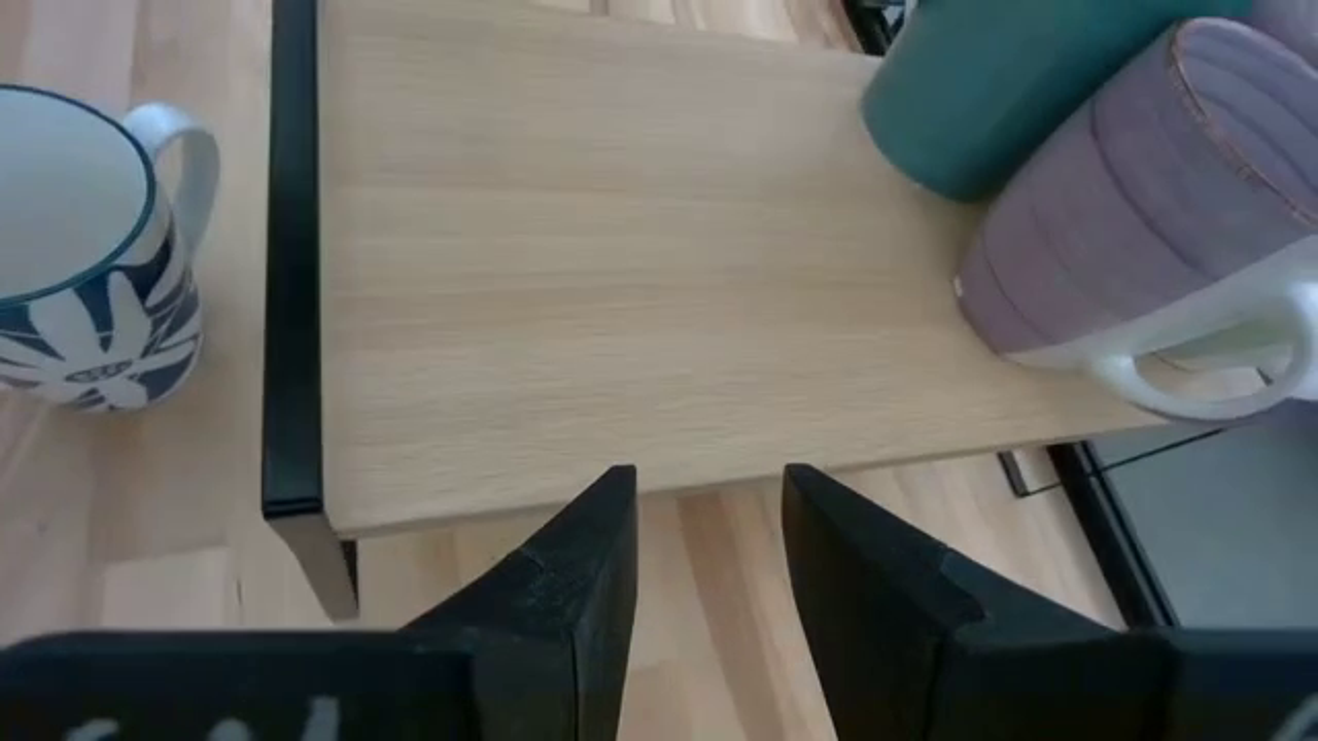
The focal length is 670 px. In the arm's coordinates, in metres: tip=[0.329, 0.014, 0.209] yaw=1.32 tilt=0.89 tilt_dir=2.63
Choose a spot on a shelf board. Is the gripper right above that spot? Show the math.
Shelf board: at (618, 268)
Where the gripper would land: (602, 584)
Gap right in the image ≈ 0.000 m
Gap up in the image ≈ 0.103 m
Image right, in the arm's axes = (cos(yaw), sin(yaw)) = (cos(1.32), sin(1.32)) = (0.248, 0.969)
Image up, in the arm's axes = (-sin(yaw), cos(yaw)) = (-0.969, 0.248)
Move = gap right * image right + gap up * image up = 0.000 * (0.248, 0.969) + 0.103 * (-0.969, 0.248) = (-0.100, 0.026) m
New position = tip + move = (0.329, 0.014) + (-0.100, 0.026) = (0.229, 0.040) m
Length of the move = sqrt((-0.100)^2 + 0.026^2) = 0.103 m
Lined up (within 0.02 m)? 0.103 >= 0.02, so no
